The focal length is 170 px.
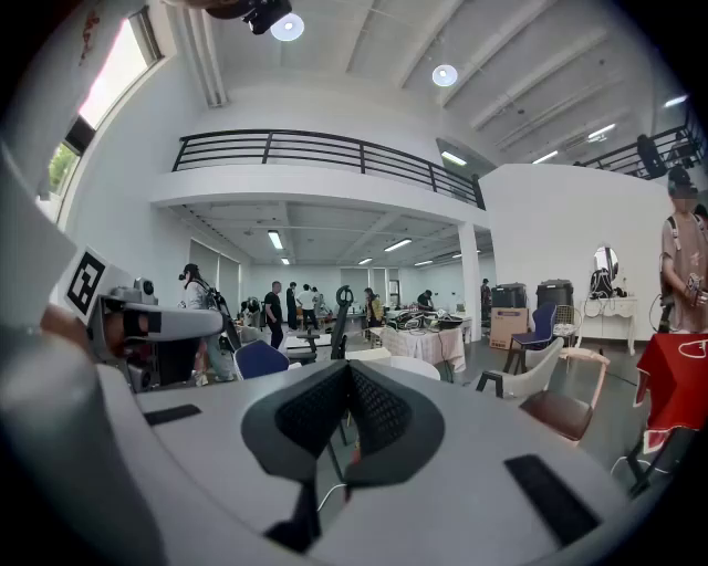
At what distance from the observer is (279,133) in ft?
6.593

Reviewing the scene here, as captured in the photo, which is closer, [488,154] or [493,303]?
[493,303]

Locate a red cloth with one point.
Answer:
(676, 380)

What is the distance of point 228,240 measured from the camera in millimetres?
3984

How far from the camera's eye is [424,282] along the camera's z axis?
5694 mm

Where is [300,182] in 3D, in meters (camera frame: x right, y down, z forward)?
(-0.671, -1.250, 1.919)

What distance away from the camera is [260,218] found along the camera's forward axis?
294.1 centimetres

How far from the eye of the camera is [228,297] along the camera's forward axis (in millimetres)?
4663

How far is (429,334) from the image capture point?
1436 millimetres

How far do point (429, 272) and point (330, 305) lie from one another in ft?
12.311

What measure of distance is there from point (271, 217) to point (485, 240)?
5773 millimetres

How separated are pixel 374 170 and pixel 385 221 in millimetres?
984

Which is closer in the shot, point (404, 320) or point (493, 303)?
point (404, 320)

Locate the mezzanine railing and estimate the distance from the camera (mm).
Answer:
(321, 149), 2239 mm

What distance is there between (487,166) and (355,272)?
228.80 inches

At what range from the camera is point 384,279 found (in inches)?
216.19

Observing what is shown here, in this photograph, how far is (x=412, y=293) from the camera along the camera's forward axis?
560.0 cm

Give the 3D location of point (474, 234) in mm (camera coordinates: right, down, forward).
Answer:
(2431, -909, 2861)

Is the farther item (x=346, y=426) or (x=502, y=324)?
(x=502, y=324)
